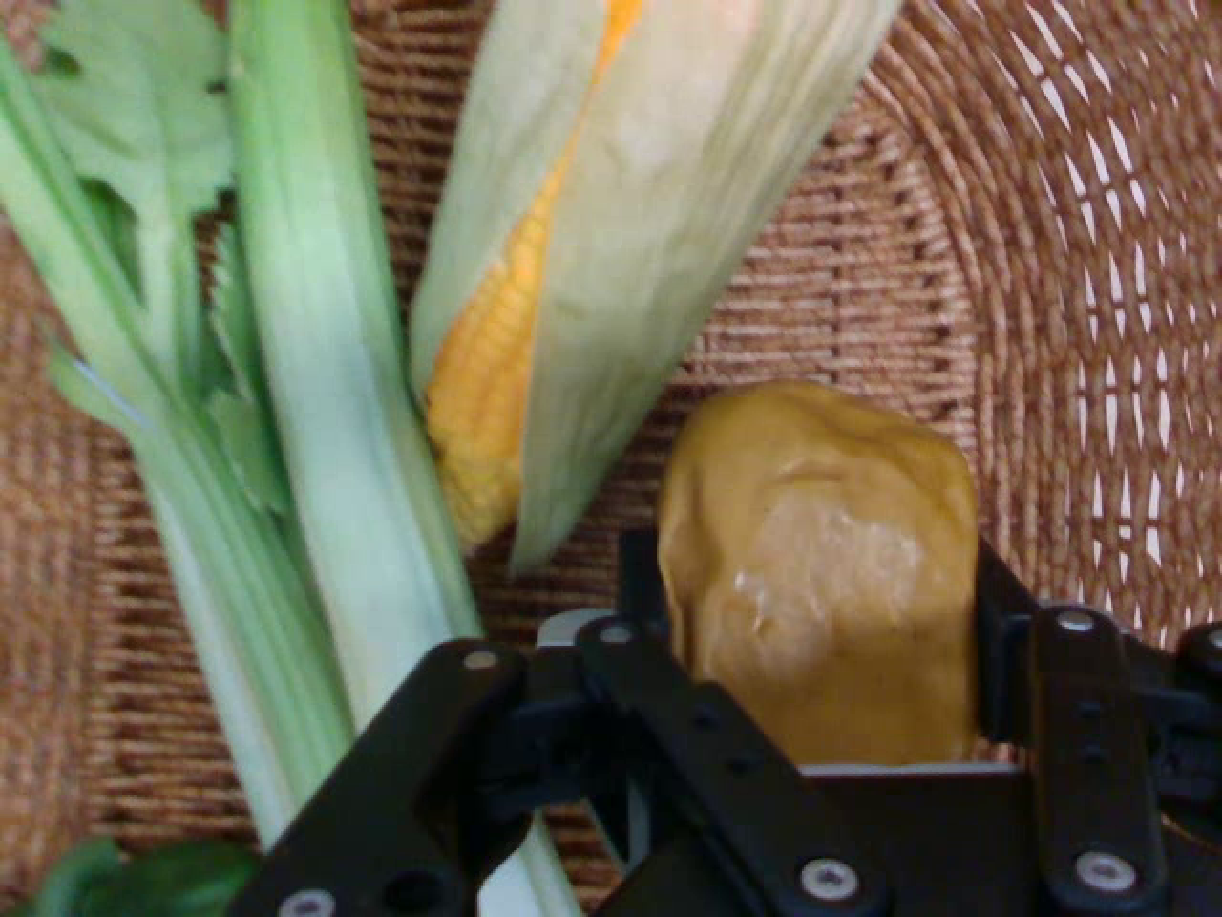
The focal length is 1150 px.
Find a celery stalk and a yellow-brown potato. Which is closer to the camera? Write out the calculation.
Celery stalk: at (327, 383), depth ≈ 19.1 cm
Yellow-brown potato: at (823, 574), depth ≈ 16.1 cm
Comparison: 16.1 < 19.1
Closer to the camera: yellow-brown potato
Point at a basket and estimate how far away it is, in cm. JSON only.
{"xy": [1072, 230], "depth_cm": 21.3}
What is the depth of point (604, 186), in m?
0.161
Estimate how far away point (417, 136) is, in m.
0.237
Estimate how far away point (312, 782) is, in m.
0.197
